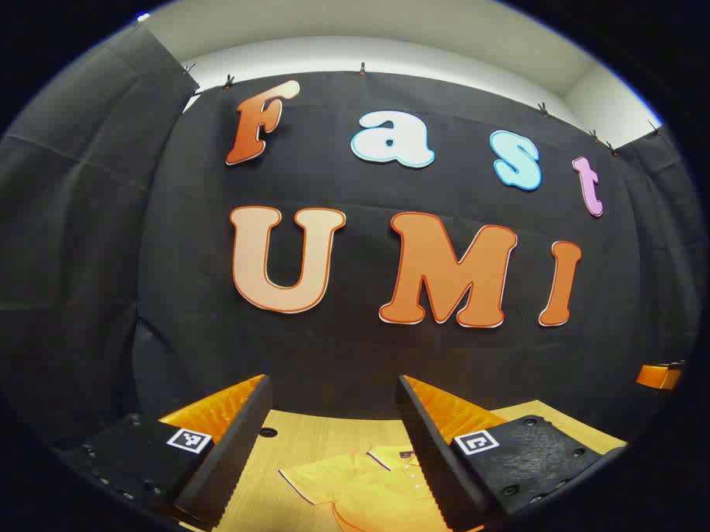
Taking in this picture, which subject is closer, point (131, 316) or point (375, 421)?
point (131, 316)

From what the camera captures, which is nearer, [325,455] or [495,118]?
[325,455]

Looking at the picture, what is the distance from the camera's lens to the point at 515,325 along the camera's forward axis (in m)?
0.597

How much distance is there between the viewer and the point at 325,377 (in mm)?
669

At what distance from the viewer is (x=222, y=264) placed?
0.668 meters

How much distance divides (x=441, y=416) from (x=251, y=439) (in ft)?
0.306

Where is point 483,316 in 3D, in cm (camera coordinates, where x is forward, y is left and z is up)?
(60.0, -35.0, -15.0)

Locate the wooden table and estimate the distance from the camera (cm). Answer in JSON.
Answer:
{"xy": [304, 442], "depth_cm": 50.9}

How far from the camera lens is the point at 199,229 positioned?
2.148 ft

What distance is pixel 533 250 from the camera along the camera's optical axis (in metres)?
0.593

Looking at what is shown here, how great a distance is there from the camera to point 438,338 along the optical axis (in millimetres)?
633

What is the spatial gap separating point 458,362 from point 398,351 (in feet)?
0.609

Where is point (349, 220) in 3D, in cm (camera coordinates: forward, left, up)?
(65.2, 1.2, 13.8)

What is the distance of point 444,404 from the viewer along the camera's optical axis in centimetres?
10.1

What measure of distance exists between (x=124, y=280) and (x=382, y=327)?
77.5 cm

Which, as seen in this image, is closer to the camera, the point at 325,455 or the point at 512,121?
the point at 325,455

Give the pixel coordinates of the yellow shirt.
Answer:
(374, 492)

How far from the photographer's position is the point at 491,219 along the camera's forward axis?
606mm

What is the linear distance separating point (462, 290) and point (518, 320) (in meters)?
0.220
